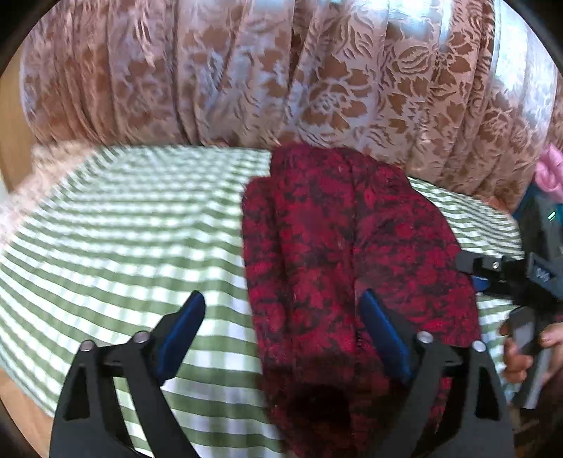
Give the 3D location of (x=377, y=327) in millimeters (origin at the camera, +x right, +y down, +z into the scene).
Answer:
(44, 42, 86)

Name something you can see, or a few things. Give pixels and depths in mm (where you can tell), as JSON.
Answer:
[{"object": "cloth", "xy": [123, 240], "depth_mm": 240}, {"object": "green-checked bench", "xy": [106, 247], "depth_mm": 227}, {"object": "folded red garment", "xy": [338, 247]}, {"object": "curtain", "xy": [282, 70], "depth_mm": 347}]

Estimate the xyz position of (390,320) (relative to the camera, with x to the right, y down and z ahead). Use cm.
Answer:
(4.7, 3.6, 8.0)

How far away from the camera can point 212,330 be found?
0.572 ft

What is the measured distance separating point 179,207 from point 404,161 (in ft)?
1.841

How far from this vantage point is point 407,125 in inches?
16.37

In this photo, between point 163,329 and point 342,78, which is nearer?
point 163,329

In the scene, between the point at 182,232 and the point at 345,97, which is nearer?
the point at 182,232

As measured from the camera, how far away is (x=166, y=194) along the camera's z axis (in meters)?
0.313

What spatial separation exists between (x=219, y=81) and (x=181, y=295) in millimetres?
419

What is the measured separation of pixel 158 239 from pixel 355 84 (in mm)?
476

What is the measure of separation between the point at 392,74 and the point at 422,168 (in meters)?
0.263

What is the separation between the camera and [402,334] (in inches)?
2.73

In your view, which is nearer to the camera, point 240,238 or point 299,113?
point 240,238

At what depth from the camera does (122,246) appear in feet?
0.764

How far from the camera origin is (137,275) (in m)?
0.205

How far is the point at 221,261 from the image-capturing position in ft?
0.760

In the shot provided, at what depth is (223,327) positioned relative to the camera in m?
0.178
